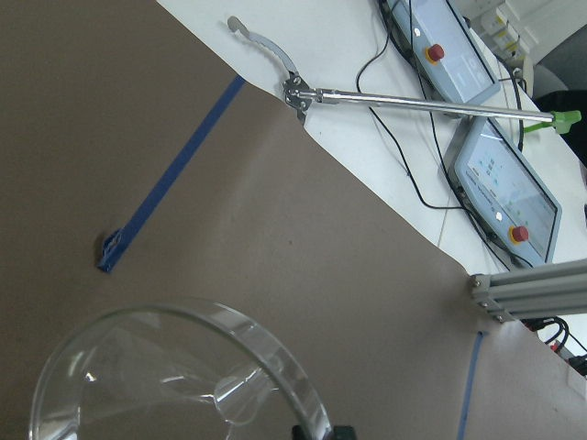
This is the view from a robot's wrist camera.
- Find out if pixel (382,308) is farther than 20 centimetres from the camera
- Yes.
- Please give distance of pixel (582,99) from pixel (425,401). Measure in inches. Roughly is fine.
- Approximately 55 inches.
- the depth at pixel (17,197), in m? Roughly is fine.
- Approximately 0.28 metres.
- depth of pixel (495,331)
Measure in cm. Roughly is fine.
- Approximately 54 centimetres.
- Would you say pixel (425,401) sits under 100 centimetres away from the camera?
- Yes.
